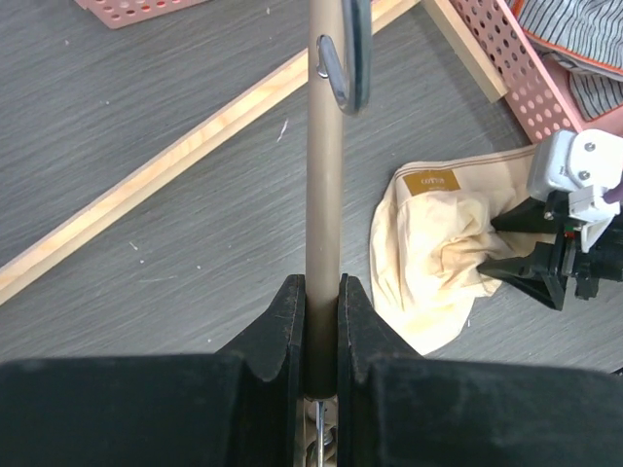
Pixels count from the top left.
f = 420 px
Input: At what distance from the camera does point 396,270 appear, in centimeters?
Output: 41.7 cm
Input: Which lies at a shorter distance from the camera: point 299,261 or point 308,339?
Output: point 308,339
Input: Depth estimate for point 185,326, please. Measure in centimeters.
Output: 41.9 cm
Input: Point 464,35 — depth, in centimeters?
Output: 40.9 cm
